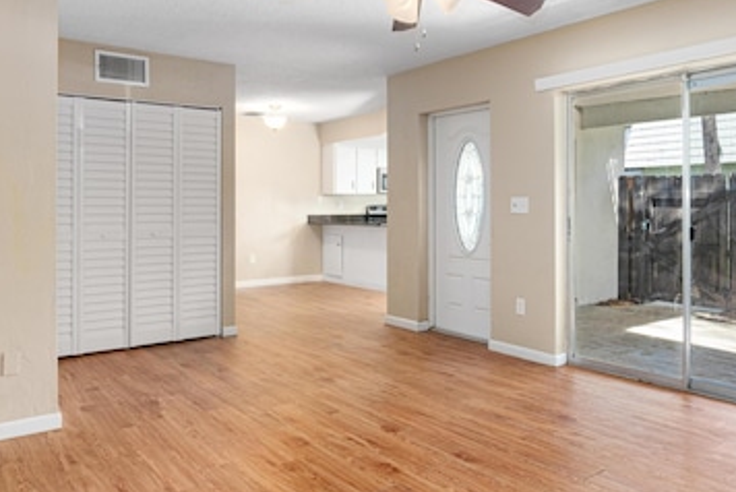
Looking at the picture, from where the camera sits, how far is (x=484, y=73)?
4927 mm

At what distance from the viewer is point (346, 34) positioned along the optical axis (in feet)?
14.9

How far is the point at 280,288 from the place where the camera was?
876 cm

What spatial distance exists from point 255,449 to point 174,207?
2.85 meters

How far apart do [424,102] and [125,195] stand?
8.86 ft

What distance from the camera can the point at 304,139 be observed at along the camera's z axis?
932 centimetres

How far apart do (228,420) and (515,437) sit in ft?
5.13

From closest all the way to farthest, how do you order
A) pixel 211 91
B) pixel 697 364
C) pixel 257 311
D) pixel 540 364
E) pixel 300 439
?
pixel 300 439, pixel 697 364, pixel 540 364, pixel 211 91, pixel 257 311

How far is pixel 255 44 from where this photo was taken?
4.86 metres

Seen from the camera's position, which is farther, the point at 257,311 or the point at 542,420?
the point at 257,311

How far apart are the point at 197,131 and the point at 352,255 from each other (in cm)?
382

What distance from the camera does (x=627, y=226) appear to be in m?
4.20

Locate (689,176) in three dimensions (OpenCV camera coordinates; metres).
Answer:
(2.06, -0.44, 3.72)

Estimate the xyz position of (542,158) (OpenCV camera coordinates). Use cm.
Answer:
(133, -67, 447)

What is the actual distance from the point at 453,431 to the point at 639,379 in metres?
1.62

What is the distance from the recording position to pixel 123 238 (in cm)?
508

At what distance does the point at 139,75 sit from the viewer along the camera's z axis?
514cm

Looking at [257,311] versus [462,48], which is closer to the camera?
[462,48]

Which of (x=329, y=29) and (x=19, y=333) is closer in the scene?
(x=19, y=333)

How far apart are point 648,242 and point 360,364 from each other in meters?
2.24

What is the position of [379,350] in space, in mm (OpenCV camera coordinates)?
(109, 853, 5037)

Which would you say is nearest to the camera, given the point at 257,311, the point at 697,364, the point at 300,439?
the point at 300,439

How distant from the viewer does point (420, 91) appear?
18.4 feet
